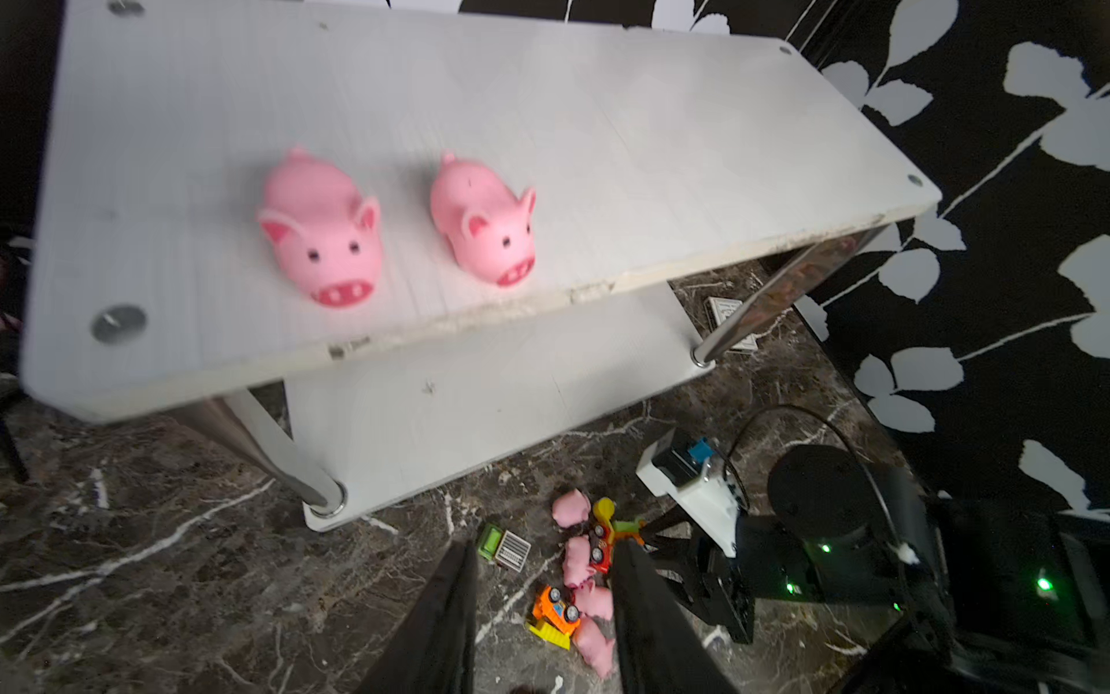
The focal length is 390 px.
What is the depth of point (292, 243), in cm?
11.4
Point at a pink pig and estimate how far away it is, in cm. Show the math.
Position in the image: (318, 220)
Edge pixels: (287, 275), (357, 187)
Size in the image = √((357 − 287)² + (275 − 187)²) = 112 px
True size ≈ 3.3 cm
Distance from the camera = focal length × true size ÷ size in the image = 390 × 3.3 ÷ 112 = 11.5 cm
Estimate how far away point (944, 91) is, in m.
0.55
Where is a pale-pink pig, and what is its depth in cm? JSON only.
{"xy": [576, 562], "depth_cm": 40.6}
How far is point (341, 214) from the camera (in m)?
0.12
